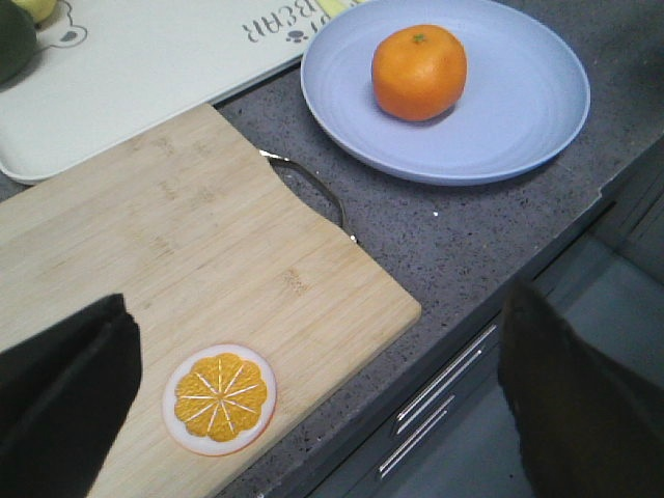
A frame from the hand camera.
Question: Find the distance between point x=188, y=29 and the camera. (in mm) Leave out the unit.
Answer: 488

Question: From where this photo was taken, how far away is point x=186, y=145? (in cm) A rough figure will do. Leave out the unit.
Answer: 38

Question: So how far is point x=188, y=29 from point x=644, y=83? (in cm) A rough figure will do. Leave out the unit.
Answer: 42

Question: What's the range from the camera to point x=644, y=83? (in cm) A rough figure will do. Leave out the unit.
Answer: 45

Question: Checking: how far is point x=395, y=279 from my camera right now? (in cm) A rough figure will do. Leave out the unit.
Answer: 33

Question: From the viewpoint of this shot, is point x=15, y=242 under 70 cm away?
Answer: Yep

